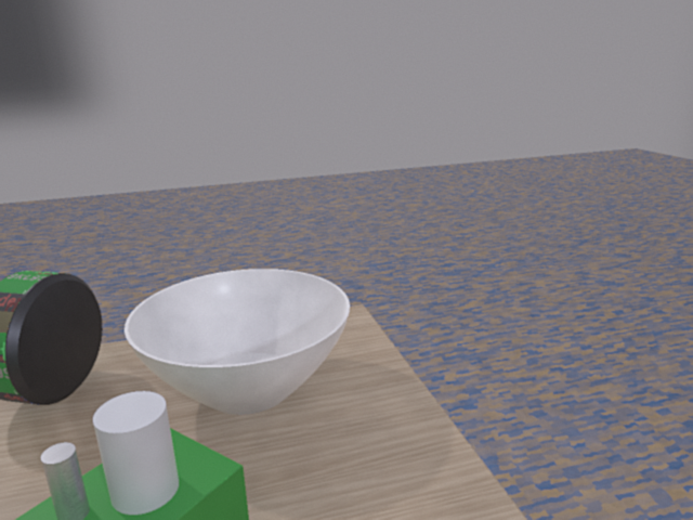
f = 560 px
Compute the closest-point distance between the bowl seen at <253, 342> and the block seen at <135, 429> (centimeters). 2.4 cm
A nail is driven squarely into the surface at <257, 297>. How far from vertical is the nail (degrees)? 59 deg
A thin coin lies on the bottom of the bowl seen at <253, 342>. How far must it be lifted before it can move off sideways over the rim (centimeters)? 5.2 cm
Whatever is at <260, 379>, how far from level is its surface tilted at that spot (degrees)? 63 deg
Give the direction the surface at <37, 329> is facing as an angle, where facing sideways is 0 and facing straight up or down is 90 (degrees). 0 deg
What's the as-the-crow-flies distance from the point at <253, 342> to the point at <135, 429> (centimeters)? 19.0 cm
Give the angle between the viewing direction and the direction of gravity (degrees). 69 deg
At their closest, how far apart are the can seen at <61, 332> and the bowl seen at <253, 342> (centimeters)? 4.3 cm
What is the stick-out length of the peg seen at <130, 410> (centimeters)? 4.1 cm
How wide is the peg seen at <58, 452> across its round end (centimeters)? 1.2 cm
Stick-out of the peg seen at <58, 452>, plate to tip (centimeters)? 3.1 cm
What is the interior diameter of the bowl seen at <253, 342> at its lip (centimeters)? 13.6 cm
